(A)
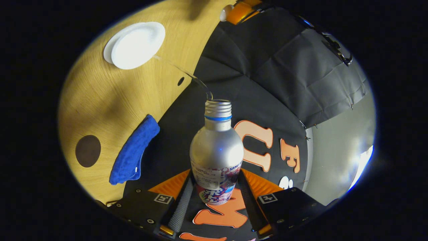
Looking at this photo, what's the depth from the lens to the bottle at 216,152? about 86 mm
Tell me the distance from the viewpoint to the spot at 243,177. about 107 mm
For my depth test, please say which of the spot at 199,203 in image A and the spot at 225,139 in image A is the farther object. the spot at 199,203 in image A
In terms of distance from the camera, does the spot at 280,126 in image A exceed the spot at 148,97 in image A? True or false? true
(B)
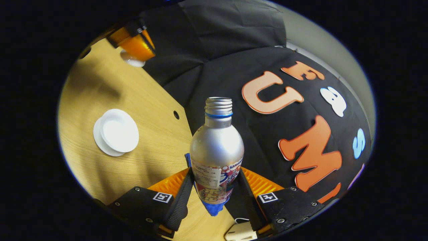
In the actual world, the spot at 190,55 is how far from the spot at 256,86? about 513 mm
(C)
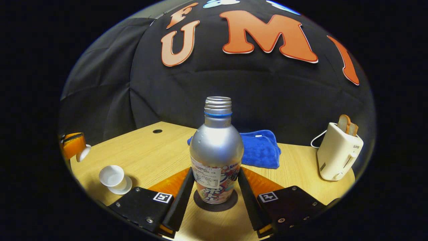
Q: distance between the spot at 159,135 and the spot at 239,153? about 459 mm
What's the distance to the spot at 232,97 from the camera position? about 382 mm
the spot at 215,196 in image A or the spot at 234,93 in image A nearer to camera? the spot at 215,196 in image A
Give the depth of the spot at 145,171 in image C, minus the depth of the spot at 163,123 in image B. -180 mm
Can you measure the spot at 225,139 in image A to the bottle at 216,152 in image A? about 15 mm
